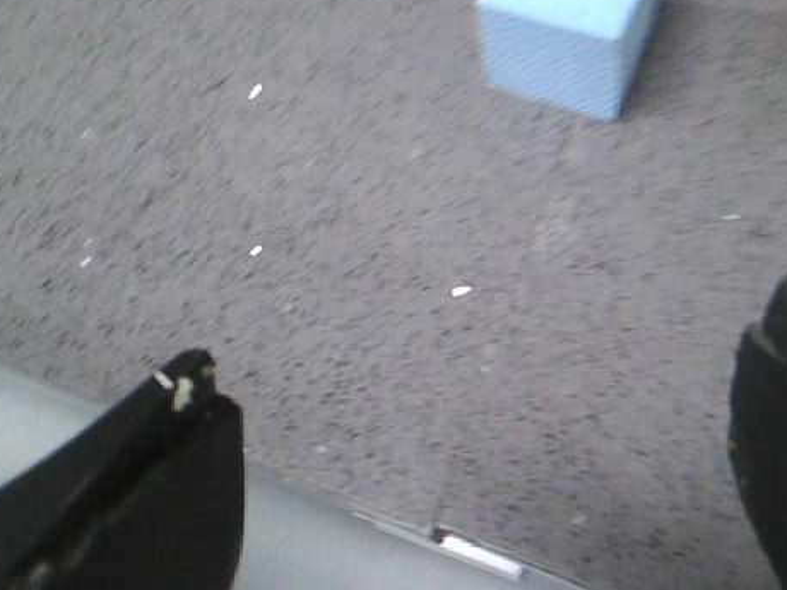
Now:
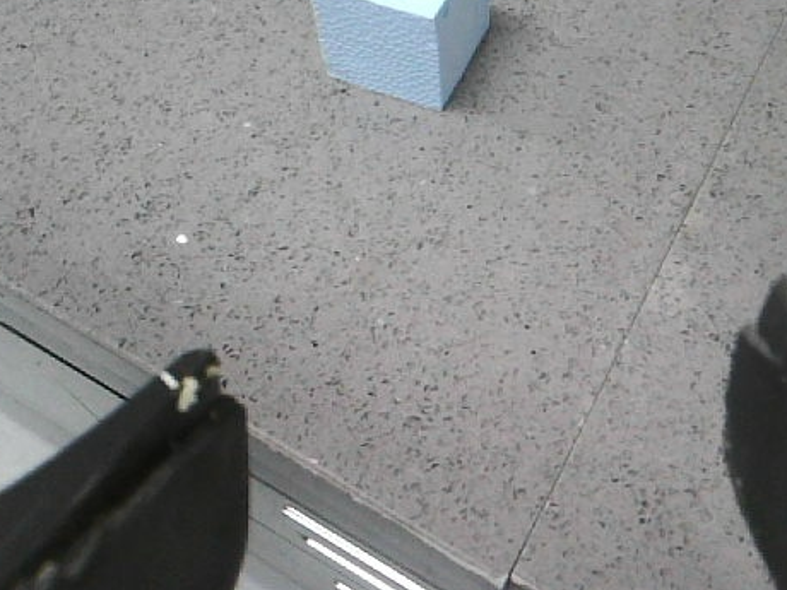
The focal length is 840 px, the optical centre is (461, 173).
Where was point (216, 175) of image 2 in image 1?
[108, 196]
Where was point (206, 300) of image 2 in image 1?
[117, 322]
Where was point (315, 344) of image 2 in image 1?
[228, 345]
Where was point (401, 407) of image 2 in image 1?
[316, 389]
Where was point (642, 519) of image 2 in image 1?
[549, 448]
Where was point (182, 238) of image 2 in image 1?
[85, 266]
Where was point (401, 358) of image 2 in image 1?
[310, 342]
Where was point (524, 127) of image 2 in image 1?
[400, 91]
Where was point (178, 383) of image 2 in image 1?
on the gripper
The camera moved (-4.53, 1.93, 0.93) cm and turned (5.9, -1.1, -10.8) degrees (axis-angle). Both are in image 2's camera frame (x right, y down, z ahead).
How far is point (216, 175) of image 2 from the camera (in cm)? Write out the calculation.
In image 1: (108, 196)
Lens distortion: small
With the camera's turn undone = (108, 196) rotated by (-5.9, 1.1, 10.8) degrees = (119, 217)
Disparity in x = 119 - 216 = -97 px
Pixels from centre = 119 - 461 = -342 px
Depth = (focal length × move right - pixels from centre × move ahead) / disparity = (840 × (-4.53) - (-342) × 0.93) / (-97) = (-3805.2 - (-318.06)) / (-97) = -3487.14 / (-97) = 35.9 cm
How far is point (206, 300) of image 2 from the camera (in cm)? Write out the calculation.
In image 1: (117, 322)
Lens distortion: small
With the camera's turn undone = (117, 322) rotated by (-5.9, 1.1, 10.8) degrees = (99, 344)
Disparity in x = 99 - 206 = -107 px
Pixels from centre = 99 - 461 = -362 px
Depth = (focal length × move right - pixels from centre × move ahead) / disparity = (840 × (-4.53) - (-362) × 0.93) / (-107) = (-3805.2 - (-336.66)) / (-107) = -3468.54 / (-107) = 32.4 cm
